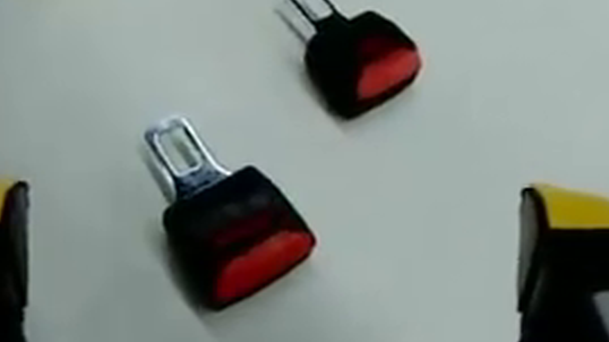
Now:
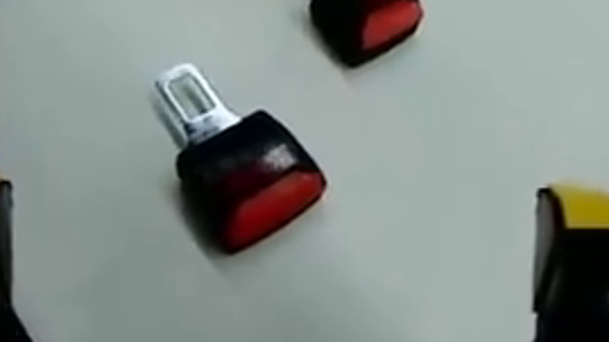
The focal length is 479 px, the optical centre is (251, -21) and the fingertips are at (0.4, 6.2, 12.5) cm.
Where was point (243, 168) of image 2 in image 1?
[232, 225]
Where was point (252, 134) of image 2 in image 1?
[241, 190]
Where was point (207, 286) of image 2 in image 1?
[194, 340]
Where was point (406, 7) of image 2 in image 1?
[404, 58]
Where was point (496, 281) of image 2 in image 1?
[487, 318]
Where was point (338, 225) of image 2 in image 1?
[329, 280]
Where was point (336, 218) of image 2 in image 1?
[327, 273]
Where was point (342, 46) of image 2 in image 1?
[338, 98]
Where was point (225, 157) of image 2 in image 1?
[214, 212]
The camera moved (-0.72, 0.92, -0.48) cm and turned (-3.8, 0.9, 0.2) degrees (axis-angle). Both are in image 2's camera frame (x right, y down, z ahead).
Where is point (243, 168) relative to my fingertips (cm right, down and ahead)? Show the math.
Match in image 1: (232, 225)
Lens distortion: too large to triangulate
Depth ≈ 18.0 cm
Right of the camera ≈ -0.3 cm
Down from the camera ≈ 7.5 cm
From the fingertips = (right, down, depth) - fingertips = (-0.3, 7.5, 18.0) - (0.4, 6.2, 12.5) = (-0.7, 1.3, 5.5) cm
Would the fingertips close on that exact spot? no
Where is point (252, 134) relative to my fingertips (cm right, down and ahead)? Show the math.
Match in image 1: (241, 190)
Lens distortion: too large to triangulate
Depth ≈ 19.2 cm
Right of the camera ≈ 0.1 cm
Down from the camera ≈ 6.4 cm
From the fingertips = (right, down, depth) - fingertips = (0.1, 6.4, 19.2) - (0.4, 6.2, 12.5) = (-0.3, 0.2, 6.7) cm
Would the fingertips close on that exact spot? no
